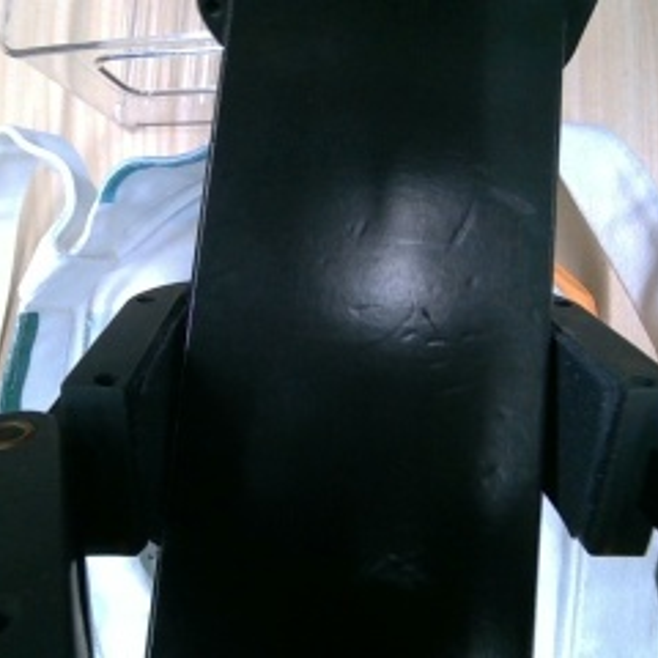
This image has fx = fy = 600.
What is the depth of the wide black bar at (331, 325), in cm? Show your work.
True size ≈ 4.9 cm
Edge pixels: (192, 318), (545, 338)
Size in the image = √((545 - 192)² + (338 - 318)²) = 354 px
Distance = focal length · true size / size in the image = 600 · 4.9 / 354 = 8.3 cm
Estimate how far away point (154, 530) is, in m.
0.081
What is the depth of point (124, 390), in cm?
7.2
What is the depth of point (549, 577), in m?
0.211
